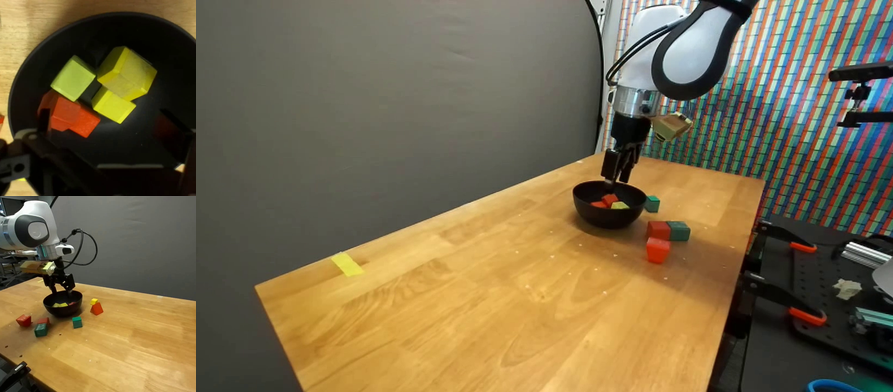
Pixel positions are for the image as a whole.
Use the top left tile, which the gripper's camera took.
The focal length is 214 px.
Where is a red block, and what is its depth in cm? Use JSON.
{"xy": [64, 112], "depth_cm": 20.8}
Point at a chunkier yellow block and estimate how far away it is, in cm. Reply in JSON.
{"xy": [130, 73], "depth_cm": 18.6}
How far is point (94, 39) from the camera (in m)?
0.205
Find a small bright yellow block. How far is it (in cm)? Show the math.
Location: (113, 107)
Endpoints: (94, 96), (128, 114)
Apparent size = sqrt((128 - 94)^2 + (114 - 96)^2) = 38 px
Actual size: about 4.0 cm
Distance = focal length * actual size / apparent size = 214 * 4.0 / 38 = 22.5 cm
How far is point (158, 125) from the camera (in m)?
0.157
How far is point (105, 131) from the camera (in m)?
0.256
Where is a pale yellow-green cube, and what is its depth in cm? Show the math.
Location: (73, 79)
Endpoints: (61, 94), (85, 64)
Apparent size = sqrt((85 - 61)^2 + (94 - 64)^2) = 38 px
Actual size: about 3.7 cm
Distance = focal length * actual size / apparent size = 214 * 3.7 / 38 = 20.8 cm
